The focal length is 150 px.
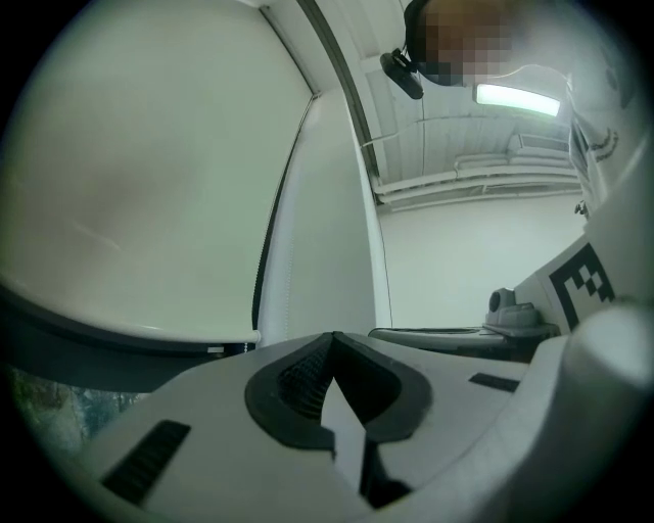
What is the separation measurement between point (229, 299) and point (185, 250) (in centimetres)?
9.7

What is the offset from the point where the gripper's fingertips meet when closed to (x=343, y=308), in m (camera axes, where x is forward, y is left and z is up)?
(0.120, -0.015, -0.023)

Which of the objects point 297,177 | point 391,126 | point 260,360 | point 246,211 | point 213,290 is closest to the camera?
point 260,360

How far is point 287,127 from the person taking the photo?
432mm

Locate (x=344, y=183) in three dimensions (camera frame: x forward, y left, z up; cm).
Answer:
(32.6, -3.7, 17.2)

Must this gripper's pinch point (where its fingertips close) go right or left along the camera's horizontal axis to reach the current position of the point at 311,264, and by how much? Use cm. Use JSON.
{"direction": "left", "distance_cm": 4.1}

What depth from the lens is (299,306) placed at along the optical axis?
0.26 m

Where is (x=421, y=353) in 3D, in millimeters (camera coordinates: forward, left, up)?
(65, -48, -49)

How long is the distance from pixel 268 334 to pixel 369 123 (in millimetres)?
1561

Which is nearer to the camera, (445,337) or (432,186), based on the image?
(445,337)

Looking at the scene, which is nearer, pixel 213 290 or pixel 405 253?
pixel 213 290

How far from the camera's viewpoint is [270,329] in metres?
0.27

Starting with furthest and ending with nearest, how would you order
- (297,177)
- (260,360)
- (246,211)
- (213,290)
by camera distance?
(297,177) > (246,211) > (213,290) > (260,360)

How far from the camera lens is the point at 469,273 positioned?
129.0 centimetres

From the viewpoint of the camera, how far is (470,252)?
1346 millimetres

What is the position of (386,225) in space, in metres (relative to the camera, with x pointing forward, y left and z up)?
(1.826, -0.723, 0.426)

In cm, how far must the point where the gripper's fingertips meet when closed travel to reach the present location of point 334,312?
12.8

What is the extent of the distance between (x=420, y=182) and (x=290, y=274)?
1.72 metres

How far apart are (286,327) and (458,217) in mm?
2167

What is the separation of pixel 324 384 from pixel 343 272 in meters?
0.18

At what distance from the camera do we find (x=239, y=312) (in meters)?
0.23

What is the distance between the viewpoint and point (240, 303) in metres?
0.23

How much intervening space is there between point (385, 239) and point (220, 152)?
1.79m

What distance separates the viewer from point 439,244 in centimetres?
150.8

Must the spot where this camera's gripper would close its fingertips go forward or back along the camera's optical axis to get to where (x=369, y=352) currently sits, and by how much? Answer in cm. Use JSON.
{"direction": "back", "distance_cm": 3.5}

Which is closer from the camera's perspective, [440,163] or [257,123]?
[257,123]

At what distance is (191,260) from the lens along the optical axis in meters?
0.17
